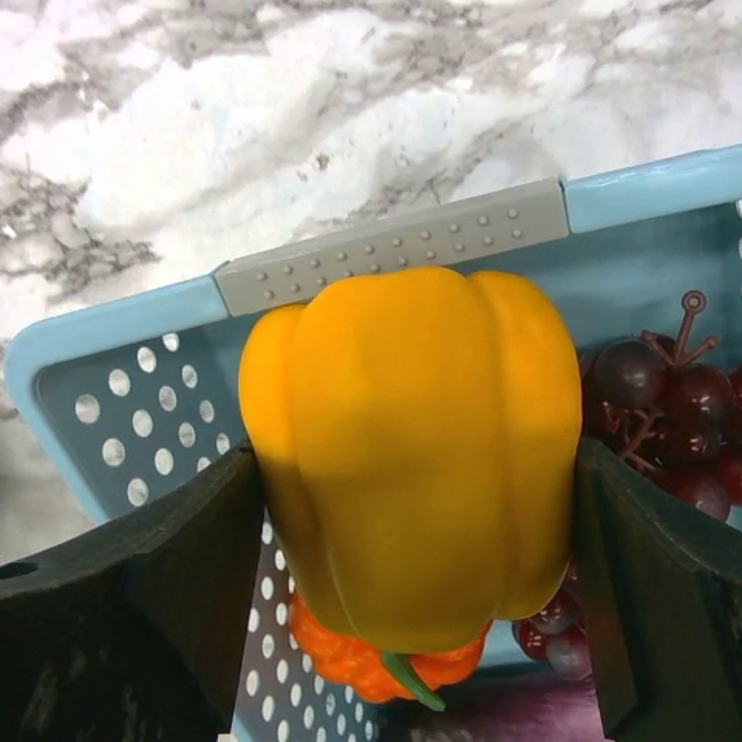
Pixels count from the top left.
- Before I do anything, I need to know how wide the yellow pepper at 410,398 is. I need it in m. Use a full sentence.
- The width across the yellow pepper at 410,398 works out to 0.067 metres.
